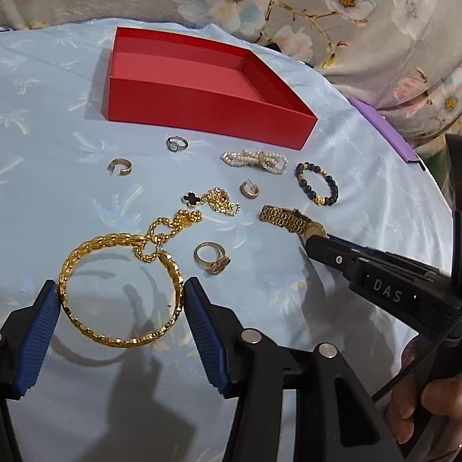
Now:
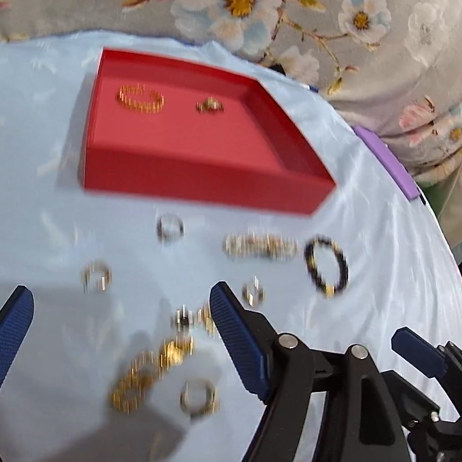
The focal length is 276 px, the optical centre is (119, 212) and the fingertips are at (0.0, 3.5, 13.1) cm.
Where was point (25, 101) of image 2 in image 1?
[53, 67]
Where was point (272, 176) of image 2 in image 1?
[257, 105]
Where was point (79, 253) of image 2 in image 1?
[105, 154]
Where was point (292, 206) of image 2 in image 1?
[282, 141]
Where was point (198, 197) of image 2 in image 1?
[201, 128]
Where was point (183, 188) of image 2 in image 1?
[186, 115]
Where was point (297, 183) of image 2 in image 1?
[280, 111]
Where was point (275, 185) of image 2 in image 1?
[261, 114]
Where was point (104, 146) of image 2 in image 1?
[123, 78]
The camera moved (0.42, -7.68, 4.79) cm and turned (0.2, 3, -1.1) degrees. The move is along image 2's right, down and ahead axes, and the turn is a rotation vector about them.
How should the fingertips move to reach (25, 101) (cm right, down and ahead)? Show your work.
Match in image 1: (53, 67)
Lens distortion: too large to triangulate
Estimated depth ≈ 30.2 cm
Right of the camera ≈ -11.4 cm
Down from the camera ≈ -13.5 cm
Offset = (right, down, depth) - fingertips = (-11.4, -13.5, 30.2) - (0.0, 3.5, 13.1) = (-11.4, -17.0, 17.1) cm
Between the fingers? no
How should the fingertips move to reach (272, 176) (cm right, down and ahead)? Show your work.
Match in image 1: (257, 105)
Lens distortion: too large to triangulate
Estimated depth ≈ 20.1 cm
Right of the camera ≈ 12.6 cm
Down from the camera ≈ -2.9 cm
Offset = (right, down, depth) - fingertips = (12.6, -2.9, 20.1) - (0.0, 3.5, 13.1) = (12.6, -6.4, 7.0) cm
Between the fingers? no
